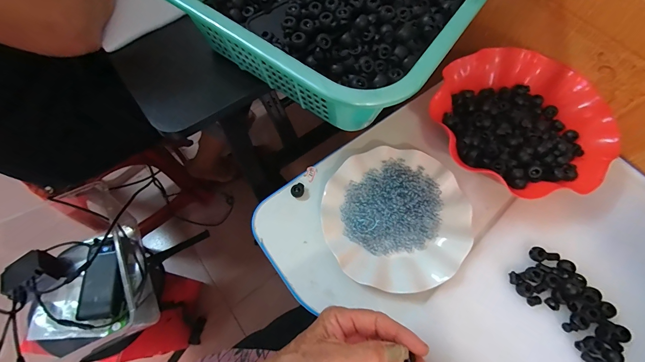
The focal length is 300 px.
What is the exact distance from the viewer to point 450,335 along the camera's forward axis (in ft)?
1.12

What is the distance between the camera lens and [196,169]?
0.98 m

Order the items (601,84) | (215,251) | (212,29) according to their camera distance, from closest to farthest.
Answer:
(212,29) < (601,84) < (215,251)

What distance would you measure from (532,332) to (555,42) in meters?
0.39

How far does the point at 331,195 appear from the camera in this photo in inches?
15.45

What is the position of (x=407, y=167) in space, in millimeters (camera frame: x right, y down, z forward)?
(115, -18, 413)

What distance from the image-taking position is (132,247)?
0.73 meters

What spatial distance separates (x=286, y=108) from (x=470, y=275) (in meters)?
0.39

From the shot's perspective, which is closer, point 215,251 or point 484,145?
point 484,145

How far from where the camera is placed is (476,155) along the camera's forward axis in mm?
388

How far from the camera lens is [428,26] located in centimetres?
31.4

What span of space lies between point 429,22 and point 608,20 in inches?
9.63

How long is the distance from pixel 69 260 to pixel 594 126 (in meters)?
1.02

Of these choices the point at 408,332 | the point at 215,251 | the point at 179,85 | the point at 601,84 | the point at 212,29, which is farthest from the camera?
the point at 215,251

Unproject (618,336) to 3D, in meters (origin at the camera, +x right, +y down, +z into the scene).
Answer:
(0.323, 0.170, 0.332)

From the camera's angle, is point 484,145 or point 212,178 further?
point 212,178

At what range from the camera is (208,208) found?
3.482 ft

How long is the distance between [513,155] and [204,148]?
81.7cm

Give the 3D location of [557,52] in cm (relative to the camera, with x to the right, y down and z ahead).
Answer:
(33.2, -18.2, 43.0)

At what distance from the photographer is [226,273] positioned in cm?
101.1

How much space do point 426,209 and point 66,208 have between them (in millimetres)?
846

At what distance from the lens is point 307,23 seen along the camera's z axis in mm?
324

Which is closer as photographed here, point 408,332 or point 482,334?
point 408,332
